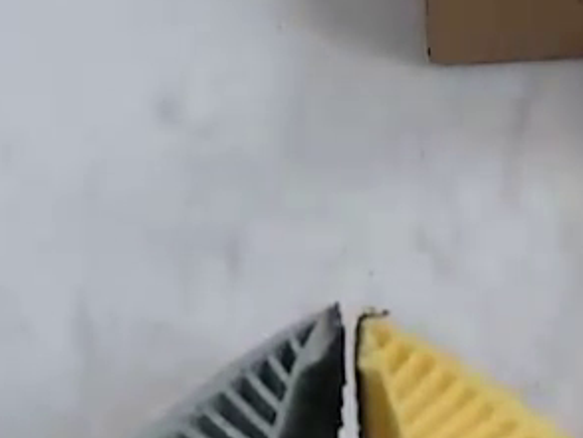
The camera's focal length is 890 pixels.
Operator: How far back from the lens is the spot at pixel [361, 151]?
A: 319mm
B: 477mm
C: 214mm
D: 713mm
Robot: C
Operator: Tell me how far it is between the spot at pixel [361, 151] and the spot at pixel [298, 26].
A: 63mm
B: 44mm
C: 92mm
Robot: B
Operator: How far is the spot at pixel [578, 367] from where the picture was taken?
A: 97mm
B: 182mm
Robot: B
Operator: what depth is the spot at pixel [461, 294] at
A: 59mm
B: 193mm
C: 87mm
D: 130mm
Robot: B
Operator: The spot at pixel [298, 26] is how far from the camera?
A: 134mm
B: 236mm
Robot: B
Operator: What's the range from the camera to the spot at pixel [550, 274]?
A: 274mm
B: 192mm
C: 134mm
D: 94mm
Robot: B
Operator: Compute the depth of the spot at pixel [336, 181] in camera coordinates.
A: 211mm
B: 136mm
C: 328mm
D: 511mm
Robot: A
